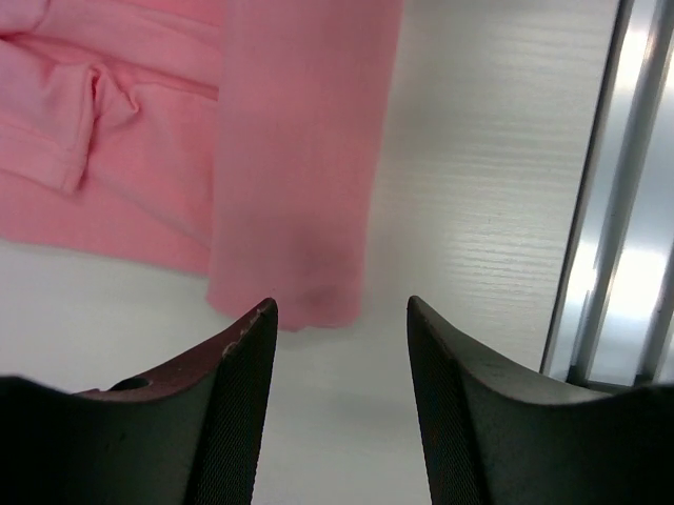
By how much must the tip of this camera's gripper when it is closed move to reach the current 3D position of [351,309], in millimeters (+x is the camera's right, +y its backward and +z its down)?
(6, -56, 9)

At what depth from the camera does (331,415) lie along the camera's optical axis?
22.4 cm

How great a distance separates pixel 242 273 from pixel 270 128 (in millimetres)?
67

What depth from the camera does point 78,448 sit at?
0.044 m

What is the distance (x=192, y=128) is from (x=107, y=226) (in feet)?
0.234

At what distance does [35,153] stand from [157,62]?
0.084 metres

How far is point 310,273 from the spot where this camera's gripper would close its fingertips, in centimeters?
5.1

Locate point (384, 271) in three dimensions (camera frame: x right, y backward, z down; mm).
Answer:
(20, -202, 9)

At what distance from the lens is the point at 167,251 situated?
21.2 centimetres

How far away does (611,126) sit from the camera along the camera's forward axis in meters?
0.173

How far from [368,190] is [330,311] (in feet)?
0.204

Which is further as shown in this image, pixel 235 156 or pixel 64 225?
pixel 64 225

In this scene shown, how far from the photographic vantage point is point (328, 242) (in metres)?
0.194

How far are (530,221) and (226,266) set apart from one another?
141mm

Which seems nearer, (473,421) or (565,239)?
(473,421)

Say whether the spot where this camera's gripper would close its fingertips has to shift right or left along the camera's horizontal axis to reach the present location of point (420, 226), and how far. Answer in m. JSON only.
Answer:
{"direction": "right", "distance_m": 0.038}

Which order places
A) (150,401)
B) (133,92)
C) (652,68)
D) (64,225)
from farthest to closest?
(64,225) > (133,92) > (652,68) > (150,401)

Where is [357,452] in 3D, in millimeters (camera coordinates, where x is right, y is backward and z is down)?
(8, -227, 110)

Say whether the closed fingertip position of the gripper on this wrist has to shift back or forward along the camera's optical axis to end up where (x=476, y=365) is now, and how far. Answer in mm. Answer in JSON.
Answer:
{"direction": "back", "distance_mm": 62}

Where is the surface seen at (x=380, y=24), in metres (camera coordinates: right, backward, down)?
(0.015, -0.166, -0.093)

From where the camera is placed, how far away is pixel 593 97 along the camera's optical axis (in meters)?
0.172

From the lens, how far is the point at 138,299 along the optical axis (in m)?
0.224

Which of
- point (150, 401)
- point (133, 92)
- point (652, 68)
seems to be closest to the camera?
point (150, 401)

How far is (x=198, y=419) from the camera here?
7.0 centimetres

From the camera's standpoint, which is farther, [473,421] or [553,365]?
[553,365]

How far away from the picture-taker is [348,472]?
0.231 metres

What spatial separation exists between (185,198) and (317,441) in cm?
14.8
